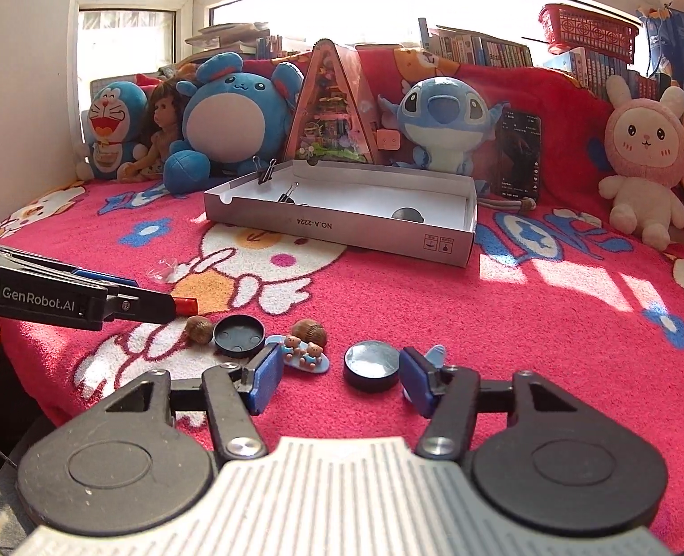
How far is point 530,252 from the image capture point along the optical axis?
312 millimetres

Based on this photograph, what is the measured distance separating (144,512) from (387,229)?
0.926 feet

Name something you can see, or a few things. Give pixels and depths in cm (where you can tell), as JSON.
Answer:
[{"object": "bear hair clip", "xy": [304, 351], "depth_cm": 18.7}, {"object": "small blue clip", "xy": [436, 354]}, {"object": "upturned black lid", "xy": [238, 334], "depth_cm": 20.5}, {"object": "black round disc", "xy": [372, 366], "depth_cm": 17.8}, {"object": "phone", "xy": [518, 155], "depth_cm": 47.7}]

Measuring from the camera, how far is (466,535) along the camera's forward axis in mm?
35

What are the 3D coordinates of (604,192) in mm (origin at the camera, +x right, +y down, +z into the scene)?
(435, -138, 413)

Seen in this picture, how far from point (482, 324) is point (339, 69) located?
42.6 centimetres

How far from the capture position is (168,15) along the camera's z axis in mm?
692

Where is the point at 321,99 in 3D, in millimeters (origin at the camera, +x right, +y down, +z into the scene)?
(-34, -294, 496)

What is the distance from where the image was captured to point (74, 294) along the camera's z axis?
105mm

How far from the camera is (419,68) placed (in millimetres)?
493

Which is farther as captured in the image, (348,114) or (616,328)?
(348,114)

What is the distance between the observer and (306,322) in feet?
0.67

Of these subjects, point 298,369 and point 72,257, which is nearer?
point 298,369

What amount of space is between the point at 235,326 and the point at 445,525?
19.3cm

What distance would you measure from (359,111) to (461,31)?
301 millimetres

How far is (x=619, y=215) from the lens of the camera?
0.36 m

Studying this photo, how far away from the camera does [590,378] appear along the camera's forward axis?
6.45 inches

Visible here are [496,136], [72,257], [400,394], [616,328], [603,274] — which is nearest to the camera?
[400,394]
